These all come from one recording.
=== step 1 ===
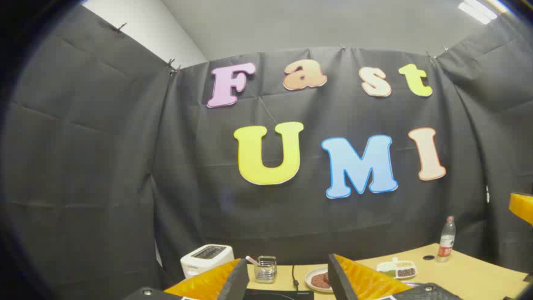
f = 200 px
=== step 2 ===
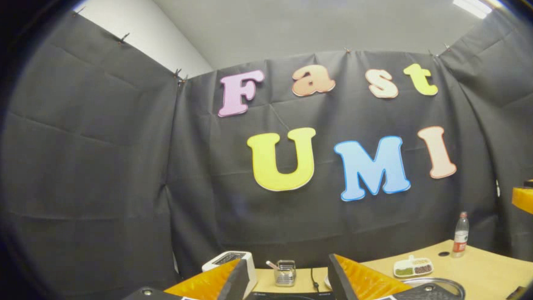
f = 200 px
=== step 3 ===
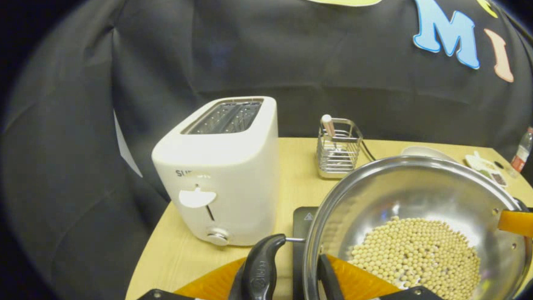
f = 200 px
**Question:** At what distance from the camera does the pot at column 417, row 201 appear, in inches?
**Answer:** ~7.8 inches

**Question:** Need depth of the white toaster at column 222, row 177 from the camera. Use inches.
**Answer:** ~7.3 inches

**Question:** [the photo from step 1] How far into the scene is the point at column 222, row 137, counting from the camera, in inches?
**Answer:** ~40.7 inches

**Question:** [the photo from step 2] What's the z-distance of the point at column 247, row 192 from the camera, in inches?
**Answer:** ~38.0 inches

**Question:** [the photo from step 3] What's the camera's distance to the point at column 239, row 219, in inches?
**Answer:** ~8.7 inches

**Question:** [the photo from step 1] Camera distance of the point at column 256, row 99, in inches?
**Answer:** ~42.4 inches

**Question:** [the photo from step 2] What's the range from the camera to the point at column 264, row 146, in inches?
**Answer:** ~40.1 inches

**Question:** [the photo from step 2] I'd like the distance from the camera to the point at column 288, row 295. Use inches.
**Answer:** ~18.0 inches

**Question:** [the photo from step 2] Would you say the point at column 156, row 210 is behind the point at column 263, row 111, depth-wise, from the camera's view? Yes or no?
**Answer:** No

